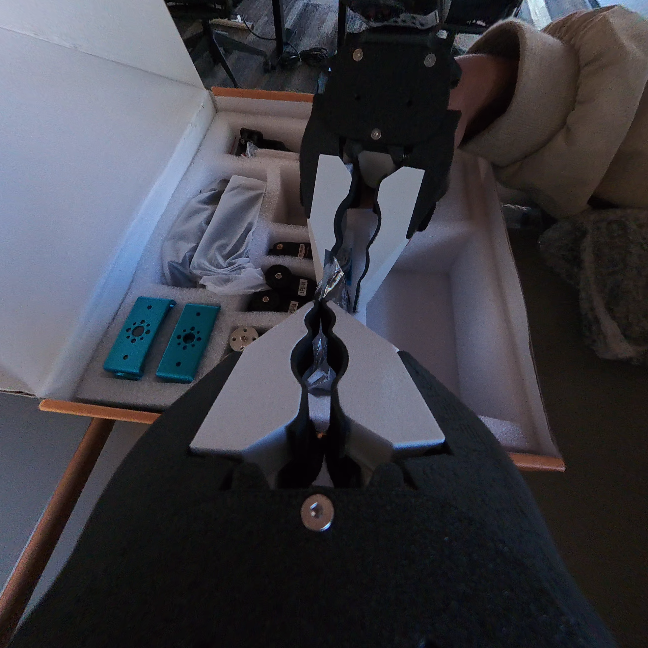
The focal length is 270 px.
Let me know the depth of pixel x=547, y=46. (in cm)
=> Along the camera's viewing axis, pixel x=547, y=46 is 19 cm out.
Does pixel x=55, y=5 lie farther from the camera than pixel x=399, y=208?
=> yes
What's the z-distance of pixel x=528, y=157 from the camera? (in cm)
=> The picture puts pixel x=528, y=157 at a depth of 23 cm.
Which is at a greater distance from the camera, pixel x=585, y=570 or pixel x=531, y=305?
=> Of pixel x=585, y=570 and pixel x=531, y=305, the one sitting further away is pixel x=531, y=305.
What depth would a depth sensor at the camera report for pixel x=513, y=348? (in cm)
=> The camera sees pixel x=513, y=348 at a depth of 19 cm.
Tell me how far it is between pixel x=528, y=157 and pixel x=513, y=348. (in cm)
=> The vector from pixel x=528, y=157 to pixel x=513, y=348 has a length of 17 cm.
